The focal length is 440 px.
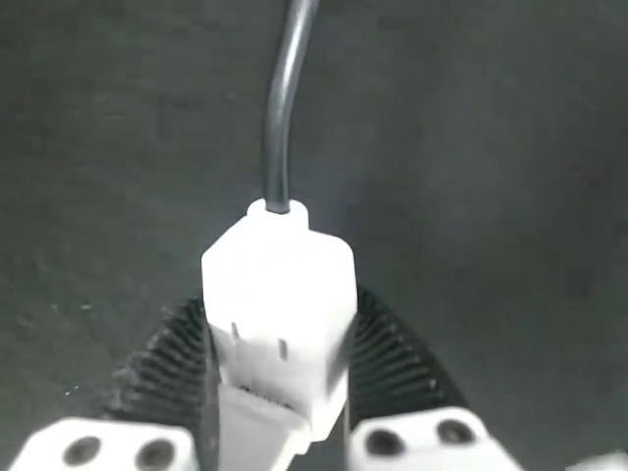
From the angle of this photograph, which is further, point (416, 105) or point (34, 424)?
point (34, 424)

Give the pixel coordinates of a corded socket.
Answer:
(280, 275)

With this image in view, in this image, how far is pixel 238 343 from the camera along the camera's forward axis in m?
0.108

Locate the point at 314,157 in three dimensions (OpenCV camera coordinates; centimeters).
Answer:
(0.2, -2.2, 13.7)

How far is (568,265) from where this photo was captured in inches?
6.10

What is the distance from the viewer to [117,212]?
0.469ft

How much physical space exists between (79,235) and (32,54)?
0.055 meters

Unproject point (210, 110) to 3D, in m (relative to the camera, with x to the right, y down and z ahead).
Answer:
(-0.029, -0.035, 0.130)

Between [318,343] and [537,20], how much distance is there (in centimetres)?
10.5

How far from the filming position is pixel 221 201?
142 mm

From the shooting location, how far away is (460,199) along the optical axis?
144 millimetres

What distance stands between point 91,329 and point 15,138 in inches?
2.72

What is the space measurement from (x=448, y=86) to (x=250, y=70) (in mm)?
57

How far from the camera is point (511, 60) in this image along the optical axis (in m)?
0.127

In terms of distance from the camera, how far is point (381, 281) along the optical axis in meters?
0.155

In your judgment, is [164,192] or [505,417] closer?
[164,192]

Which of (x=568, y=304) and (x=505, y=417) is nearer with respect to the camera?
(x=568, y=304)

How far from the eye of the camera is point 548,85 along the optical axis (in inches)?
5.12
